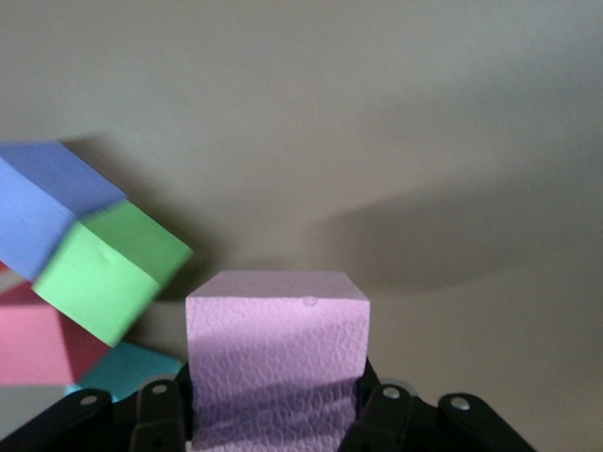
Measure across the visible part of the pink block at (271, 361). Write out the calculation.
Real span ≈ 5.7 cm
Opposite edges: (189, 361), (365, 361)
Apparent span = 365 - 189 = 176 px
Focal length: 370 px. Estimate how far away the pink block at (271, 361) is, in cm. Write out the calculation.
Distance = focal length * real span / apparent span = 370 * 5.7 / 176 = 12.0 cm
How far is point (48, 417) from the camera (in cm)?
9.8
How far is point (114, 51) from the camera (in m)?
0.241
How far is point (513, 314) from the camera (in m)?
0.276
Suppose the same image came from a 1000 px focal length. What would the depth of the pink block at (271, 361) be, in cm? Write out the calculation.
Distance = focal length * real span / apparent span = 1000 * 5.7 / 176 = 32.4 cm
